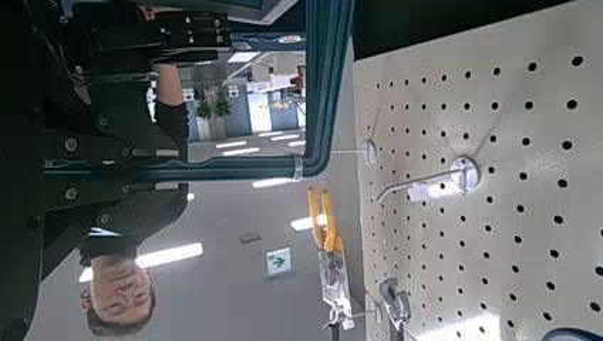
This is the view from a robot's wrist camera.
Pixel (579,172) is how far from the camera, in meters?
around 0.22 m

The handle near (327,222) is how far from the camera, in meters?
around 0.45 m

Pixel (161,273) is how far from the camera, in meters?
around 3.40 m

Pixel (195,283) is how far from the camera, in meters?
around 3.37 m

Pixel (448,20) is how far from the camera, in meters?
around 0.32 m

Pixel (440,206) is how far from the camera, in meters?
around 0.35 m

